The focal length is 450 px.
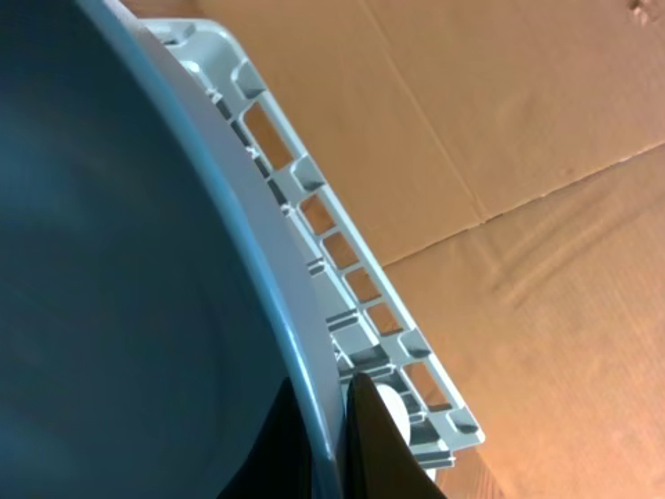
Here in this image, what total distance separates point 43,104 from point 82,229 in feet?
0.097

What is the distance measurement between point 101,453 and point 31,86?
101 millimetres

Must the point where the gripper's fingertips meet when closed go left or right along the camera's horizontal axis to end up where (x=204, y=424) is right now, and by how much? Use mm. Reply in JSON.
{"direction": "left", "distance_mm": 33}

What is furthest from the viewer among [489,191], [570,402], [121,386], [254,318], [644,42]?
[570,402]

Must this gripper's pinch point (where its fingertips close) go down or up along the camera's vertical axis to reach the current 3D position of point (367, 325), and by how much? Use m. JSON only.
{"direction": "down", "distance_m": 0.039}

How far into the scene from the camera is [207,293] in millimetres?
104

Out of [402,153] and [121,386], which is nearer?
[121,386]

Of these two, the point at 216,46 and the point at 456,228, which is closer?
the point at 216,46

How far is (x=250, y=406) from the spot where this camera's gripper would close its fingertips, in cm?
2.4

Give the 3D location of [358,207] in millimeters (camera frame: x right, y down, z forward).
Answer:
(31, -50, 535)

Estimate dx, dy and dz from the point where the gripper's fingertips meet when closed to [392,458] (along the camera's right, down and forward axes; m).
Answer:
(0.009, -0.005, -0.031)

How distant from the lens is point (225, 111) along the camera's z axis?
0.409m

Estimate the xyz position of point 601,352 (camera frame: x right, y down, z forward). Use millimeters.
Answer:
(294, 112, 487)

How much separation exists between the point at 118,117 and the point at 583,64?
0.415 meters

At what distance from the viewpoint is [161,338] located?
11.2 cm

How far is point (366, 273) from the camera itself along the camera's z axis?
0.426m

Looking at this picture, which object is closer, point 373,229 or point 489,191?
point 489,191

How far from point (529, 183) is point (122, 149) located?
42.5 cm

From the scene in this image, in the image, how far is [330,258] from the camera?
0.428m

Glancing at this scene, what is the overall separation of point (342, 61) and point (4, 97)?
41.7 cm

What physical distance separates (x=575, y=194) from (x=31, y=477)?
458mm

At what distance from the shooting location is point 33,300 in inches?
4.79

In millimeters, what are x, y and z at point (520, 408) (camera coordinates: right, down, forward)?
(235, 198, 559)

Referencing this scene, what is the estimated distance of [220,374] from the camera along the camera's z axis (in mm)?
109

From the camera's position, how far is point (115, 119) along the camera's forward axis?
96 millimetres

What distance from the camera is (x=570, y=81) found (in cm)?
39.6

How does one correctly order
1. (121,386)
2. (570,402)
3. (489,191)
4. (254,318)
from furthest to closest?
(570,402), (489,191), (121,386), (254,318)
